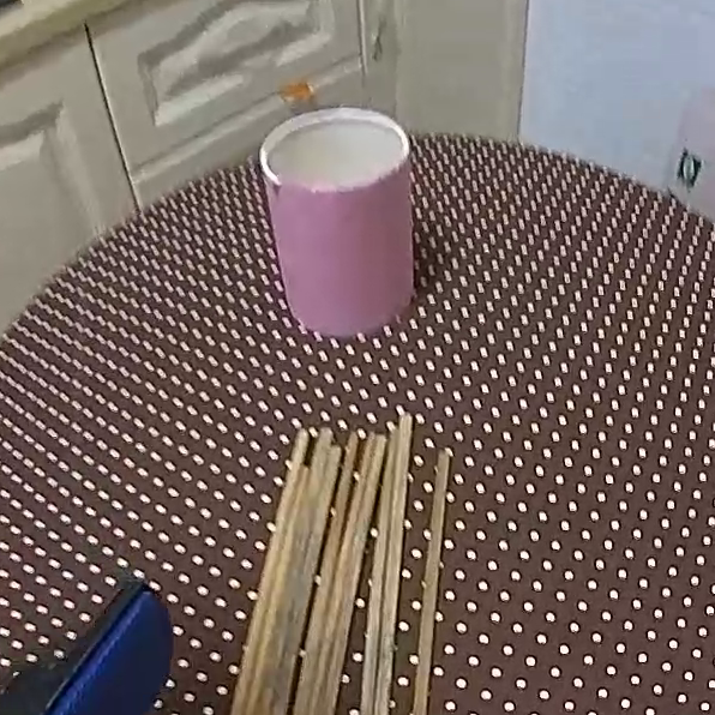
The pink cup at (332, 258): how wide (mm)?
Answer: 78mm.
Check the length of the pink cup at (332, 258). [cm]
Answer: 14cm.
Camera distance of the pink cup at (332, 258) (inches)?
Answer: 16in.
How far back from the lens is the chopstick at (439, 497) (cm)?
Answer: 37cm.
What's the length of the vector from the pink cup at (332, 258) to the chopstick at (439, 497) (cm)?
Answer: 14cm.
